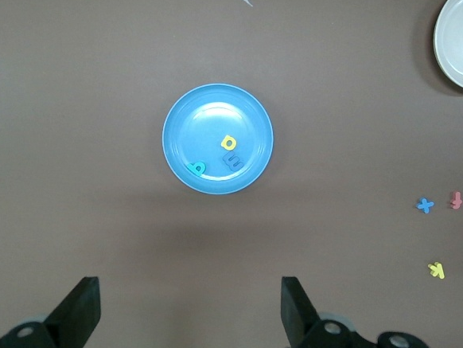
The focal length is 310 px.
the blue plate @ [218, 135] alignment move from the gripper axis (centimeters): right 2.3, up 8.3
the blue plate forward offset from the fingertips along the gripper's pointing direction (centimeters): 41.0
